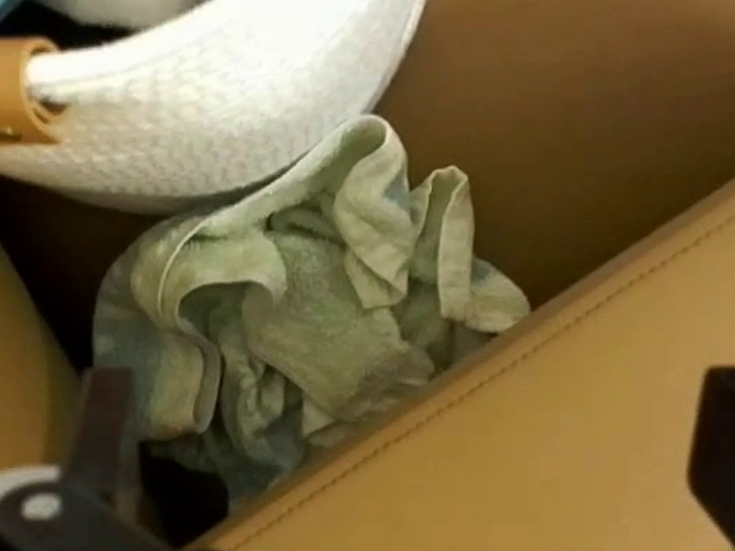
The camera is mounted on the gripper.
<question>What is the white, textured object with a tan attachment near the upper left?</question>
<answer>It appears to be a white woven basket or bag with a tan leather-like handle attachment.</answer>
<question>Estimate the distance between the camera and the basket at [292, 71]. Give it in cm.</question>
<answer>34 cm</answer>
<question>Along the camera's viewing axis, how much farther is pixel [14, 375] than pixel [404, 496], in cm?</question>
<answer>13 cm</answer>
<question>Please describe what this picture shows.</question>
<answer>A crumpled greenish cloth lies inside a tan, stitched container beside a white woven item with a tan strap, with dark gripper parts visible at the lower edges.</answer>
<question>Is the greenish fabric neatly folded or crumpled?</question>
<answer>It is crumpled.</answer>
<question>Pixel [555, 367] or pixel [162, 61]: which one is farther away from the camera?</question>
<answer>pixel [555, 367]</answer>
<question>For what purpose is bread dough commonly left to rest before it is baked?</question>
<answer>It is left to rest so that the yeast can produce gas and make the dough rise.</answer>
